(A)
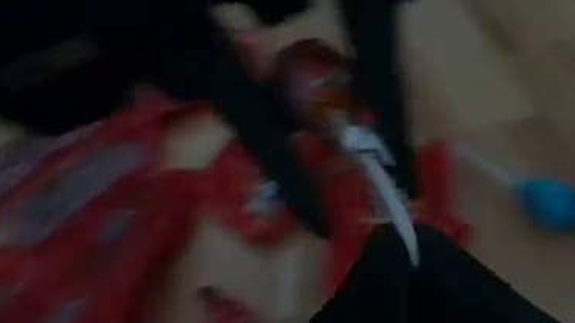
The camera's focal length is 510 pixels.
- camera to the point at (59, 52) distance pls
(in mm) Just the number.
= 155
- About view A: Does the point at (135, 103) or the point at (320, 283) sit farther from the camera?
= point at (135, 103)
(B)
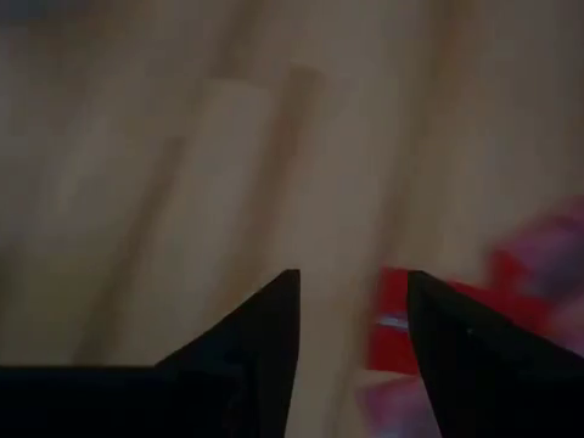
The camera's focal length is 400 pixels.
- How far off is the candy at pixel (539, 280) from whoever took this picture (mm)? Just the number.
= 246
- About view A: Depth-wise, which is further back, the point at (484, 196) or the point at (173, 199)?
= point at (173, 199)
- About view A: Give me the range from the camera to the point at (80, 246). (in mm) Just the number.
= 260
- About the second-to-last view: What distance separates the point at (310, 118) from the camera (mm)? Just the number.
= 146
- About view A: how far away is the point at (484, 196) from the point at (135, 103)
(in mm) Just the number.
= 242
